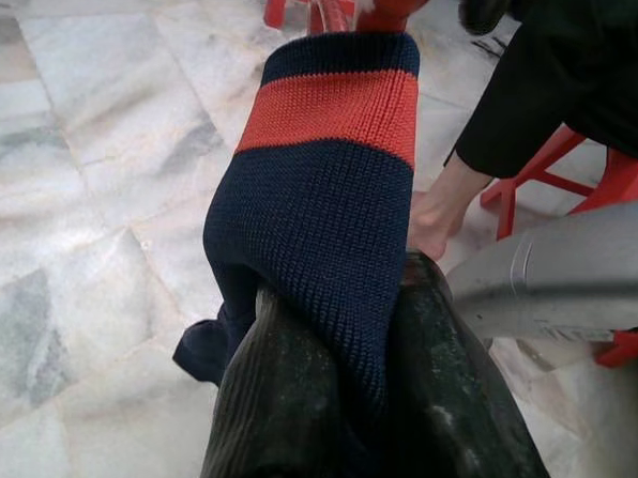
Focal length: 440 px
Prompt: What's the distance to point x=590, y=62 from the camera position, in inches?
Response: approx. 21.4 in

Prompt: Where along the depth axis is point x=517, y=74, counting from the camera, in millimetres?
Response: approx. 597 mm

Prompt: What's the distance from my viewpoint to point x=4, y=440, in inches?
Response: approx. 27.9 in

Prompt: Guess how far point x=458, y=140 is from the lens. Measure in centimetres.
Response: approx. 73.6 cm

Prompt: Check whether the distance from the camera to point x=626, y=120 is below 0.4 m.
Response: no

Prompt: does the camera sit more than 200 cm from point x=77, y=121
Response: no

